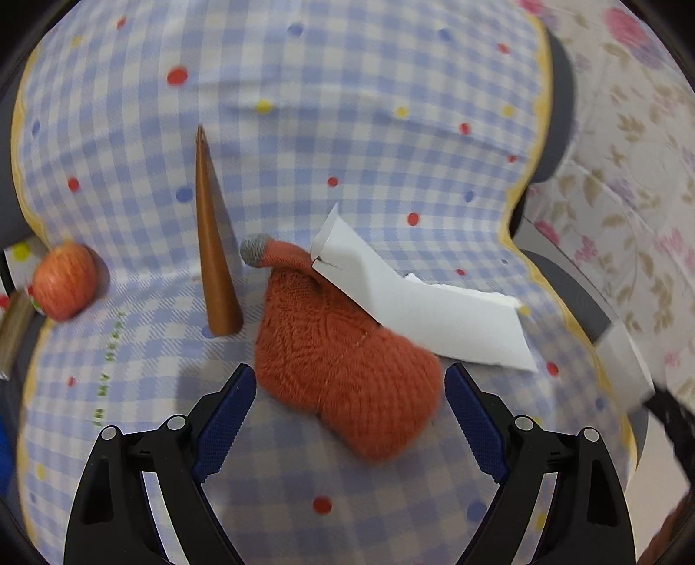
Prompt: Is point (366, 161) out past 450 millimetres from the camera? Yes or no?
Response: no

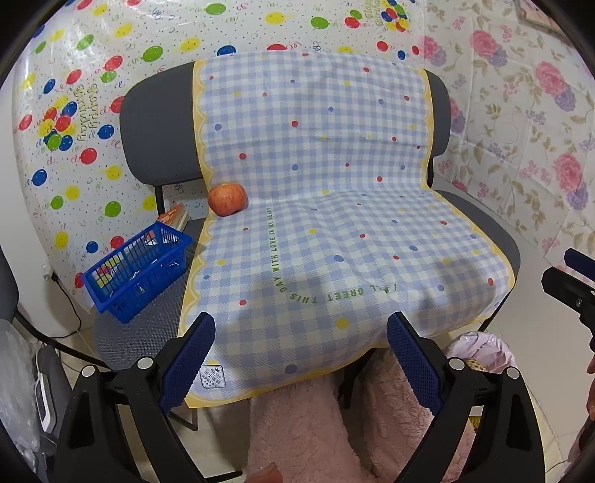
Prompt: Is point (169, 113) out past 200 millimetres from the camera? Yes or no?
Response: yes

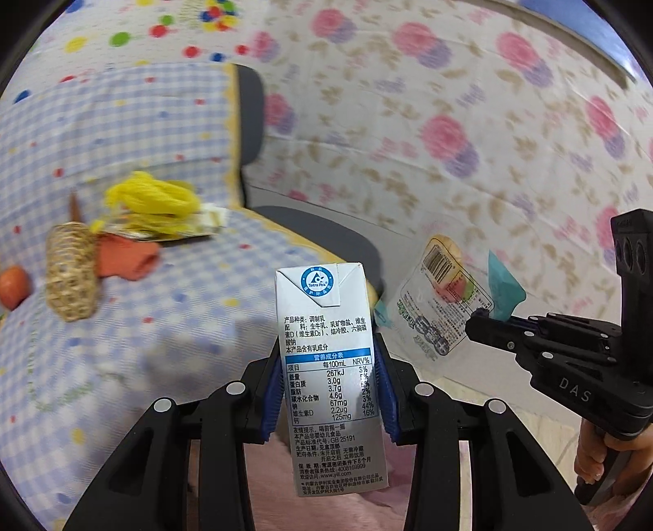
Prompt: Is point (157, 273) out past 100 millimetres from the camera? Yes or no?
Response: yes

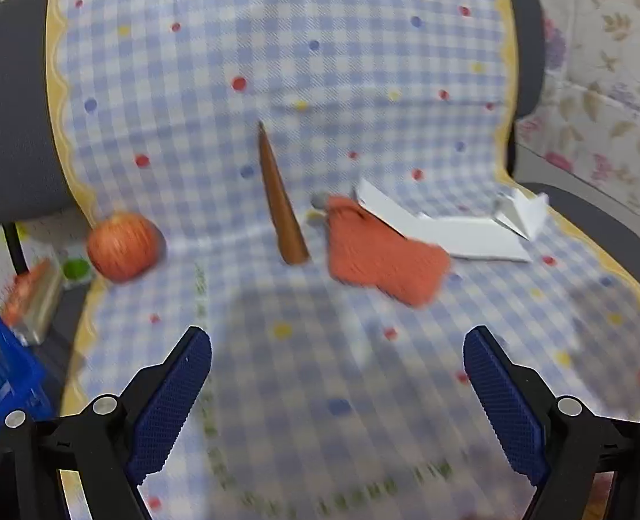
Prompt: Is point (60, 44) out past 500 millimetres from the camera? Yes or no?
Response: no

